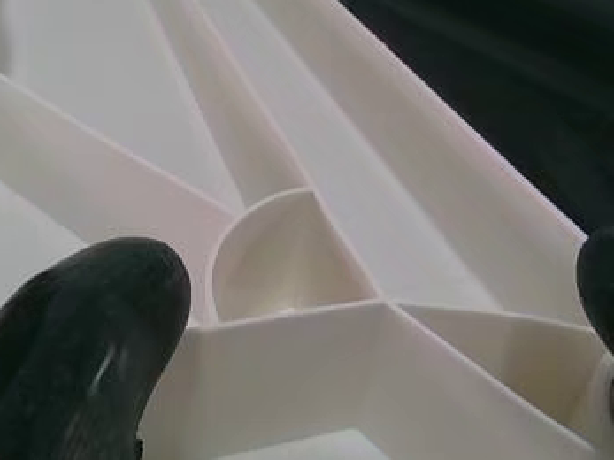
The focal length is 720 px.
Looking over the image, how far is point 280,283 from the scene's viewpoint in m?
0.142

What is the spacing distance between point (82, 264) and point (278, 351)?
3.8 cm

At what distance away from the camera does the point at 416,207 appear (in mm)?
166

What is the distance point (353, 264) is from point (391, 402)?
2.7 cm

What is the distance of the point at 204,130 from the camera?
18.9cm

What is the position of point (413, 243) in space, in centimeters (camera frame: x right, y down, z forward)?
(2.3, 0.3, 15.5)

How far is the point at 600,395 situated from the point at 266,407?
0.167 feet

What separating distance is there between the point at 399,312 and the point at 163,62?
137 mm

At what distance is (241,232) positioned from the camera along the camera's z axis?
13.7 centimetres

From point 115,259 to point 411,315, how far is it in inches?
2.02

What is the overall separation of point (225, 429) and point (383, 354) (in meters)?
0.028

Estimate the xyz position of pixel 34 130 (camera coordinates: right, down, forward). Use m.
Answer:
(-0.058, -0.021, 0.153)

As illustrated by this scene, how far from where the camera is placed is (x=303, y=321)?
0.110 metres

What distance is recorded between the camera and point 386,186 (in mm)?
172

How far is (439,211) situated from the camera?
162 millimetres

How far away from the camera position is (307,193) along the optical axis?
144 millimetres

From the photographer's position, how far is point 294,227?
143 mm

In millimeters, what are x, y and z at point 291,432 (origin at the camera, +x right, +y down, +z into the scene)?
(-3, 34, 122)
